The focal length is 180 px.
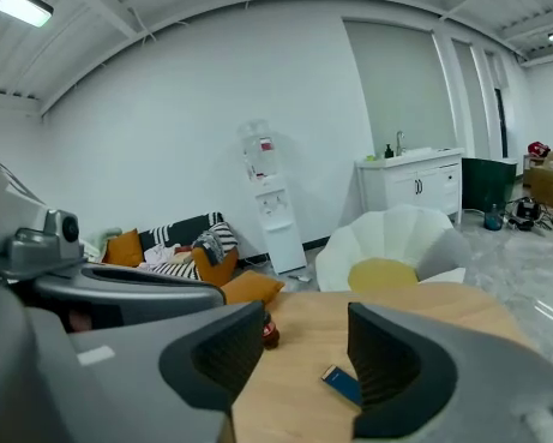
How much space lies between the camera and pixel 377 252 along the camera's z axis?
3.463 ft

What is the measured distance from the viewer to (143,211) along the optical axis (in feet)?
5.814

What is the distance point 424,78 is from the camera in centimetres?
138.3

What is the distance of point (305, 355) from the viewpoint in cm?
39.8

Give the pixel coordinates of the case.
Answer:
(342, 384)

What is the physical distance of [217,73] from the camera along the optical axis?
1407 millimetres

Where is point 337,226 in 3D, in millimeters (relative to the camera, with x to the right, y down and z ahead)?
(622, 52, 1781)

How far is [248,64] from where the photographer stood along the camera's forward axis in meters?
1.377

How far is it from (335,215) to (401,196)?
0.670 m

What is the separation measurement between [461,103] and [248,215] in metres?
3.054

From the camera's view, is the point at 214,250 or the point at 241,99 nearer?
the point at 214,250

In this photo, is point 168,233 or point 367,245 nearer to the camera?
point 367,245

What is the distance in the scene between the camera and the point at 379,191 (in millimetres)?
1321

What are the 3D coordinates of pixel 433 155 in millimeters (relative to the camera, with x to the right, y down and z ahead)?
(1278, -548, 1103)

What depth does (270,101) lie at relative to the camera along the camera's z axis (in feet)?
4.836

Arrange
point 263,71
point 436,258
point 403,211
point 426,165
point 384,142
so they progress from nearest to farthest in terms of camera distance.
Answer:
point 436,258 < point 403,211 < point 426,165 < point 263,71 < point 384,142

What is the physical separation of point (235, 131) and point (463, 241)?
6.069 feet

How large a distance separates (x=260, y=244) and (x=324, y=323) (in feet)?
4.600
